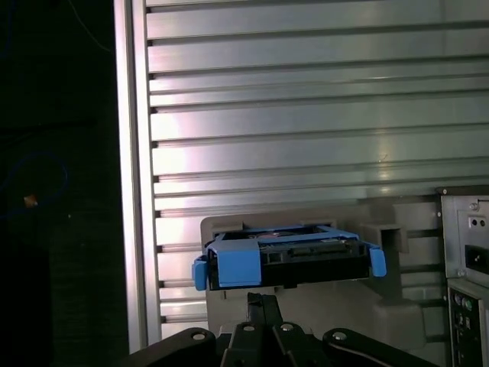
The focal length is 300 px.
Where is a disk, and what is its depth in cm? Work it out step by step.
Location: (286, 261)
Edges: (194, 260), (383, 251)
Apparent span = sqrt((383 - 194)^2 + (260 - 251)^2) = 189 px
Real span: about 11.5 cm
Distance = focal length * real span / apparent span = 300 * 11.5 / 189 = 18.3 cm
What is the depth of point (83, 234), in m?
1.173
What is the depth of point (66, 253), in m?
1.172
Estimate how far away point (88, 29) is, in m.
1.206
